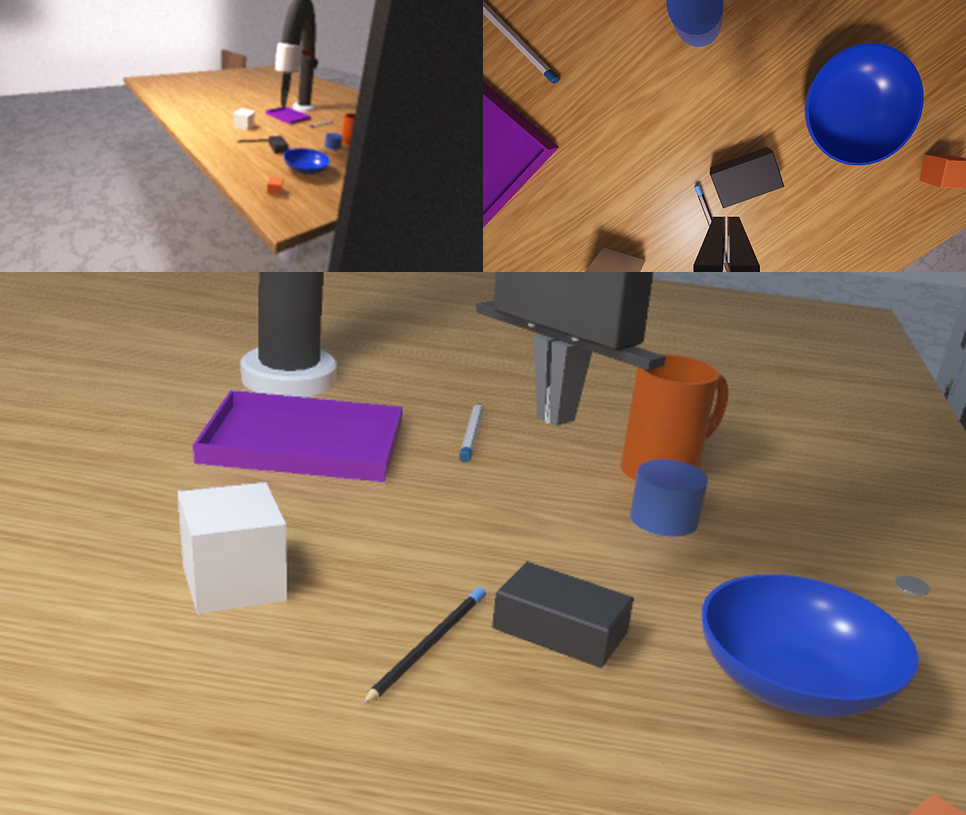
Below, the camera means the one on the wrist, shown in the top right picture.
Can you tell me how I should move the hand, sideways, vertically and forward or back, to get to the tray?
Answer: It needs 11.0 in to the left, 1.1 in up and 4.6 in forward.
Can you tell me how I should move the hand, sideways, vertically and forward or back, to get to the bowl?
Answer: It needs 6.7 in to the right, 3.4 in up and 5.5 in forward.
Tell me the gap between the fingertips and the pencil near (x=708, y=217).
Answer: Around 5.6 in to the pencil near (x=708, y=217).
